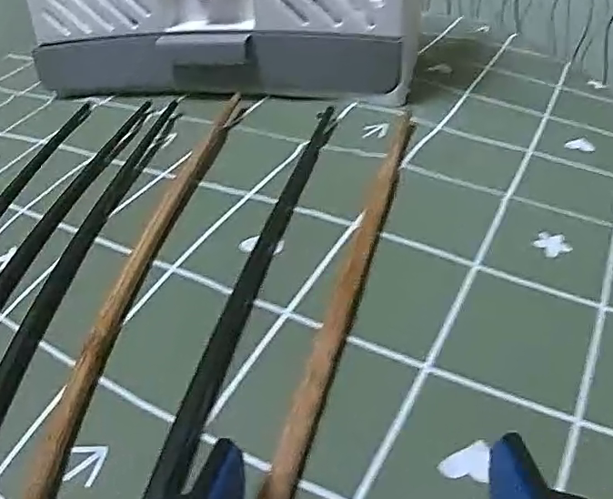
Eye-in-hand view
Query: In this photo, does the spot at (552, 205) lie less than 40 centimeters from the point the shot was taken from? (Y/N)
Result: Y.
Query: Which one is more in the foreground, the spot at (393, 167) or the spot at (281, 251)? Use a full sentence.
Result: Measured from the camera, the closer of the spot at (393, 167) and the spot at (281, 251) is the spot at (281, 251).
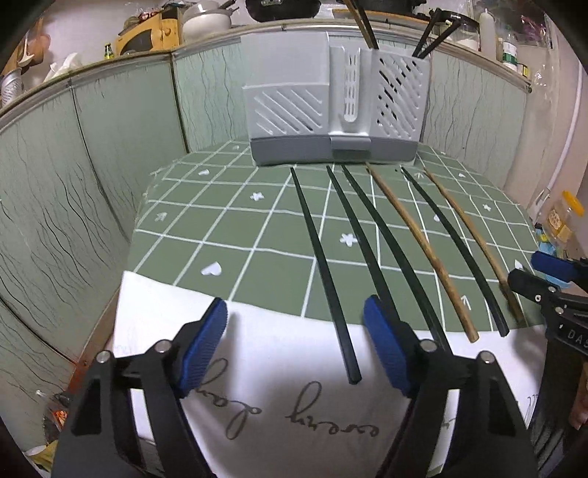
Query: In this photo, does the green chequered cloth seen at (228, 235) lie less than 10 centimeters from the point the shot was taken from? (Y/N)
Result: N.
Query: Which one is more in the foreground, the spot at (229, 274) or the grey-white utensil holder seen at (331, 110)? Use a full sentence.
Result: Measured from the camera, the closer of the spot at (229, 274) and the grey-white utensil holder seen at (331, 110) is the spot at (229, 274).
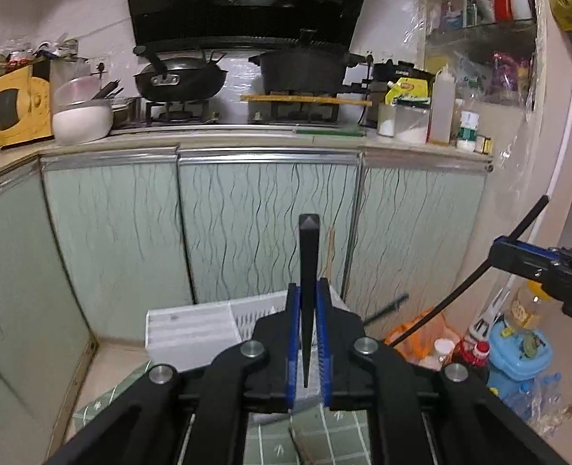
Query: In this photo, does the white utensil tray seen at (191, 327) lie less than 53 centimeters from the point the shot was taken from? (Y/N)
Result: Y.
